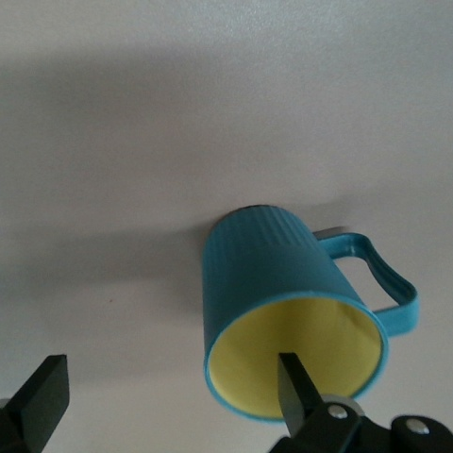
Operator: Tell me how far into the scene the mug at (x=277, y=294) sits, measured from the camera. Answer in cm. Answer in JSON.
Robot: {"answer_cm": 14.5}
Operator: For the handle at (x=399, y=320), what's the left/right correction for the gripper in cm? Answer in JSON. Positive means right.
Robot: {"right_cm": 10.4}
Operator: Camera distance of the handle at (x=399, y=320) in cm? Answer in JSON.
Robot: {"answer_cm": 16.8}
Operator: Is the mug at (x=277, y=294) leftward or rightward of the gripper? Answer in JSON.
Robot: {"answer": "right"}
